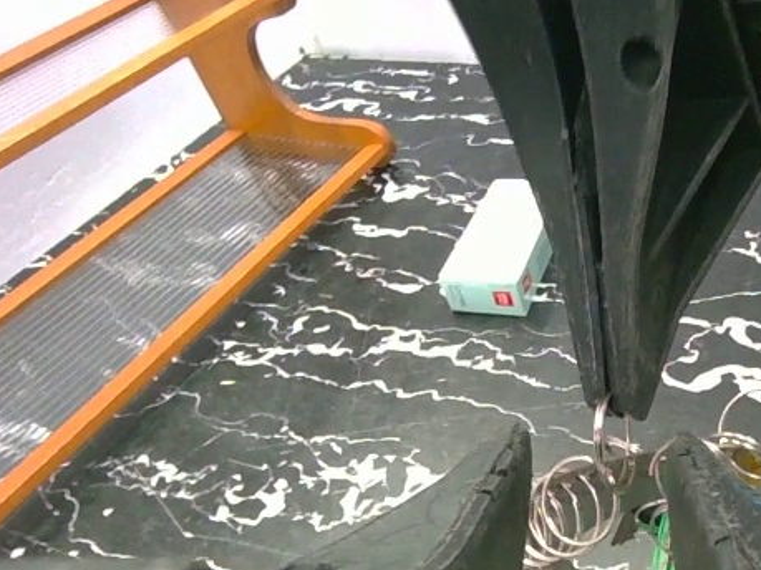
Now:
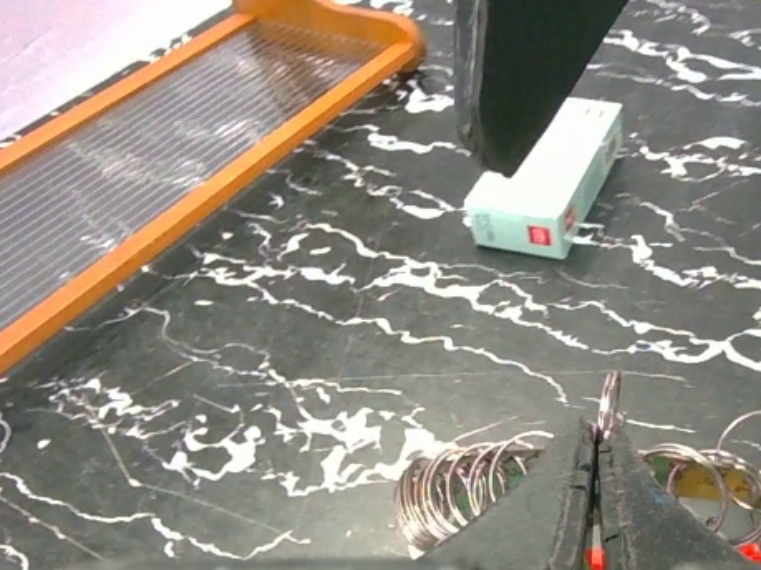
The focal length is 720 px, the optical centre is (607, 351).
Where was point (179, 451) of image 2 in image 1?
[222, 505]
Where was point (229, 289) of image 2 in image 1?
[248, 369]
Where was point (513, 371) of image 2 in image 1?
[490, 412]
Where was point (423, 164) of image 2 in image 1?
[401, 247]
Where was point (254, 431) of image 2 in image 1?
[282, 483]
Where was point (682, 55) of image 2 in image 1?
hidden
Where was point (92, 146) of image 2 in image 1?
[116, 260]
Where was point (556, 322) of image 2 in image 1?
[522, 368]
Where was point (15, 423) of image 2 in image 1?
[82, 498]
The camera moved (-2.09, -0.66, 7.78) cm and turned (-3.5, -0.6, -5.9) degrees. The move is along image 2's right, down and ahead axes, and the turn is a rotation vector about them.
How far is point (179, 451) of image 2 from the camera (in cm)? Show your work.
In image 1: (222, 505)
Lens distortion: small
With the camera's turn undone = (222, 505) rotated by (3.5, 0.6, 5.9) degrees = (224, 420)
Disparity in x = 224 − 179 = 45 px
Pixels from centre = 224 − 607 = -383 px
Depth = (focal length × move right − pixels from centre × move ahead) / disparity = (720 × (-2.09) − (-383) × 7.78) / 45 = (-1504.8 − (-2979.74)) / 45 = 1474.94 / 45 = 32.8 cm
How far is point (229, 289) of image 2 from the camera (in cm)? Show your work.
In image 1: (248, 369)
Lens distortion: small
With the camera's turn undone = (248, 369) rotated by (3.5, 0.6, 5.9) degrees = (259, 289)
Disparity in x = 259 − 229 = 30 px
Pixels from centre = 259 − 607 = -348 px
Depth = (focal length × move right − pixels from centre × move ahead) / disparity = (720 × (-2.09) − (-348) × 7.78) / 30 = (-1504.8 − (-2707.44)) / 30 = 1202.64 / 30 = 40.1 cm
